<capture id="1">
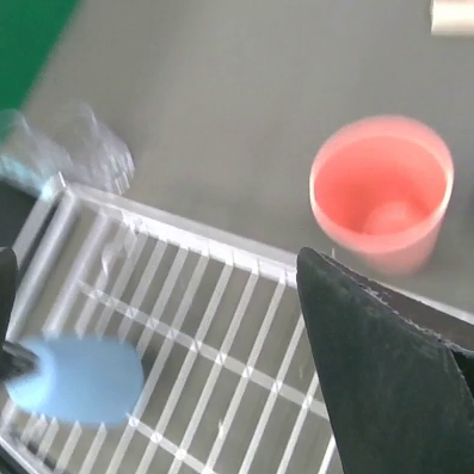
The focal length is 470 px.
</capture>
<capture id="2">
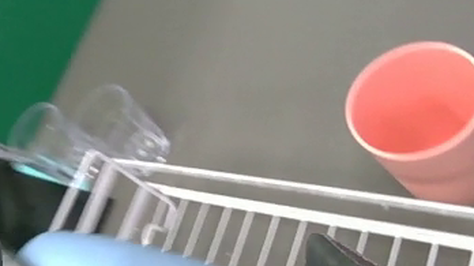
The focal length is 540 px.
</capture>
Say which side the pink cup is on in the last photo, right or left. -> Right
